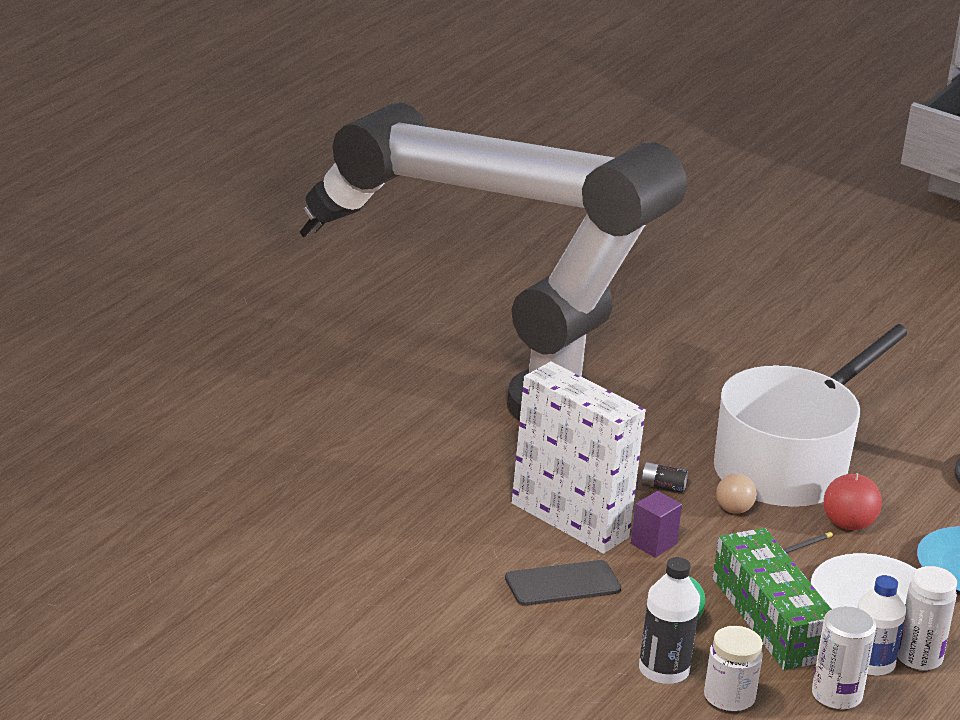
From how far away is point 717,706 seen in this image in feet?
11.328

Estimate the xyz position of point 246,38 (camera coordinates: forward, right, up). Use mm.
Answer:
(5079, -437, 602)

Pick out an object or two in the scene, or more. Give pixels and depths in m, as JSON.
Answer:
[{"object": "bottle", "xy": [670, 625], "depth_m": 3.449}, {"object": "battery", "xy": [664, 477], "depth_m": 3.863}]

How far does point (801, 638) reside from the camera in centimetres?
352.1

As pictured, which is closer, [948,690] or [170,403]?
[948,690]

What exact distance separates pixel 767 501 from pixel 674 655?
0.463 m

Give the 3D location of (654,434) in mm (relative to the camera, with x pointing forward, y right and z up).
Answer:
(4006, 258, -110)

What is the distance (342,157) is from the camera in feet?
13.296

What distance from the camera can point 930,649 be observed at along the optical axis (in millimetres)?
3537

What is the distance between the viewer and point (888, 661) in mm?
3539

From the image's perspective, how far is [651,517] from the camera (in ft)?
12.179

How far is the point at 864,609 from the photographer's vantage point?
3512 mm

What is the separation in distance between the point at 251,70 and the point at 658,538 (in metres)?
1.608

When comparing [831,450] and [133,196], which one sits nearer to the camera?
[831,450]

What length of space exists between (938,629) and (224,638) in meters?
0.926

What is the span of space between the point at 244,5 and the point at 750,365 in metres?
1.501

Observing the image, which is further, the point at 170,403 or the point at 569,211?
the point at 569,211

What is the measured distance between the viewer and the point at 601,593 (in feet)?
11.964
